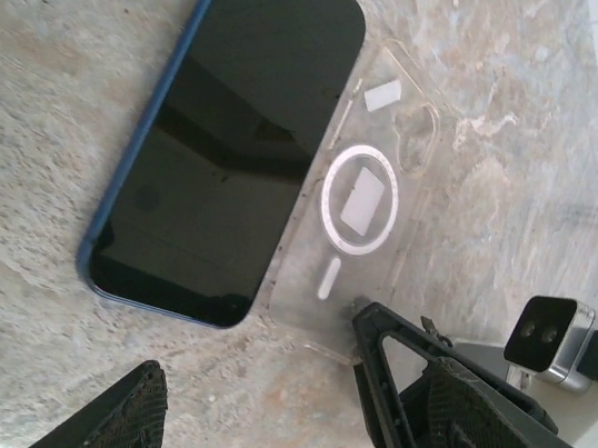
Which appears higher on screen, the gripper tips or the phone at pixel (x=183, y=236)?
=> the phone at pixel (x=183, y=236)
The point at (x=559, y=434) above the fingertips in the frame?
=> no
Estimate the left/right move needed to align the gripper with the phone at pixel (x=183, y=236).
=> left by 3.8 centimetres
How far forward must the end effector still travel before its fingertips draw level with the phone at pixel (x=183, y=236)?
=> 6.2 centimetres
